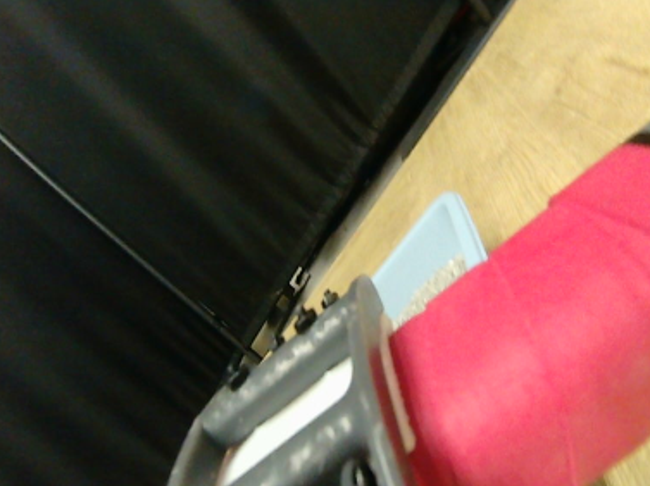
the point at [104, 398] distance to camera = 662 millimetres
the point at [268, 85] distance from viewpoint = 658 millimetres
3D dist the point at [268, 85] to the point at [321, 181] = 144 millimetres
lens-to-point at [342, 221] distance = 724 millimetres
lens-to-point at [83, 143] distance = 647 millimetres
distance between the point at [83, 143] and the point at [168, 114] = 107 millimetres
